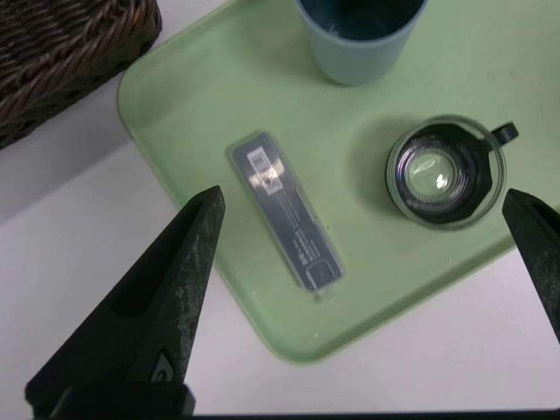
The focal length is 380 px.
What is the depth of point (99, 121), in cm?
29.5
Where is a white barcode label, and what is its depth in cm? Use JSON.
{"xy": [258, 158], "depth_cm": 27.7}
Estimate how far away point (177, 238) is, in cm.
9.7
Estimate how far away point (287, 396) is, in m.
0.309
